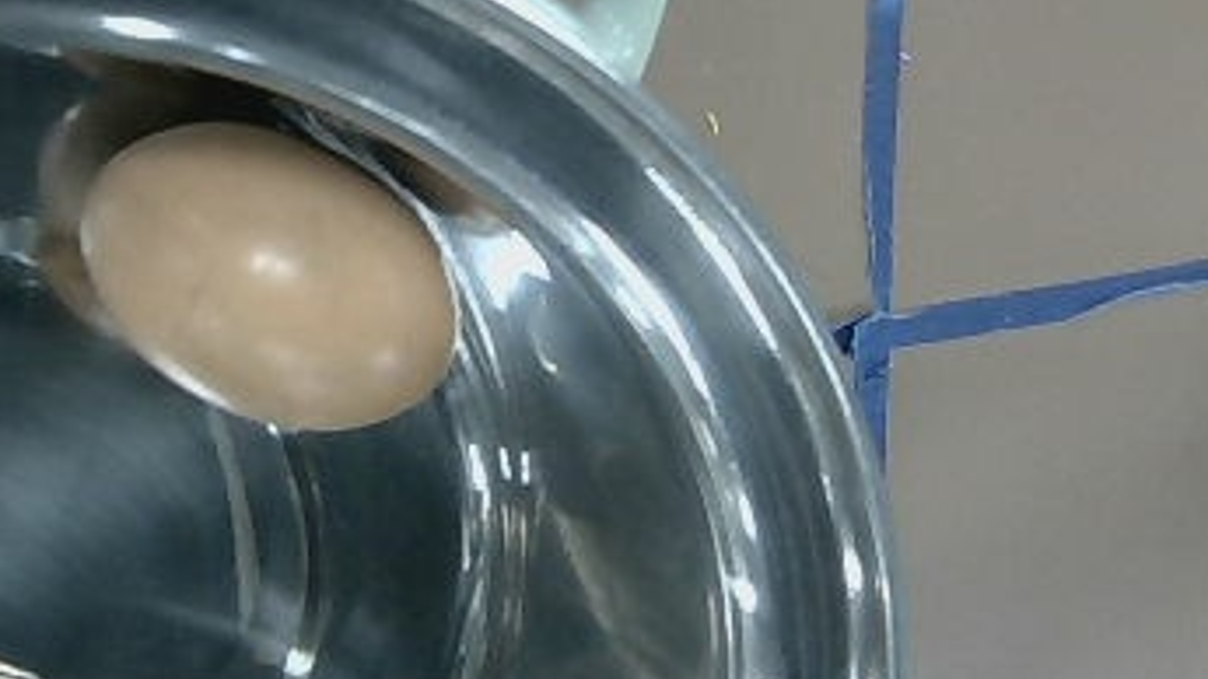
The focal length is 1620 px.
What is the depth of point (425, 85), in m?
0.202
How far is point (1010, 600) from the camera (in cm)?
43.2
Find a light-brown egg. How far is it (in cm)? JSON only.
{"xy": [250, 264], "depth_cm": 24.9}
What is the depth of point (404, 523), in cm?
29.5
